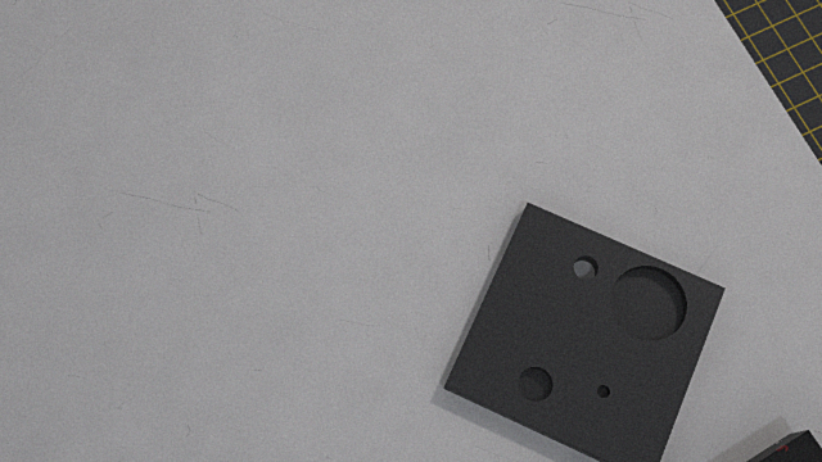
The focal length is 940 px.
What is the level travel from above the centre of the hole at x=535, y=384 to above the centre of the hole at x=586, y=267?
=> 8.4 centimetres
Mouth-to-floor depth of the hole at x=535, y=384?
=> 0.8 centimetres
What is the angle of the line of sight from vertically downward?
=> 17°
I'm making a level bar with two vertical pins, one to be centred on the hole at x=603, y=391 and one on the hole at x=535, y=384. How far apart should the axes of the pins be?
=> 4.3 centimetres
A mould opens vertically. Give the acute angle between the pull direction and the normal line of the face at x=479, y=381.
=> 0°
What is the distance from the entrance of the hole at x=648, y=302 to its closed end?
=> 0.9 centimetres
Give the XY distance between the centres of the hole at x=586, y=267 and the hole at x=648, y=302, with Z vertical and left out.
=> 4.5 centimetres
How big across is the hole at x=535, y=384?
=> 2.2 centimetres
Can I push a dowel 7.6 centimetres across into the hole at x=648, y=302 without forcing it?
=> no
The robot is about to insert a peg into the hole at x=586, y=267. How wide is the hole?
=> 1.6 centimetres
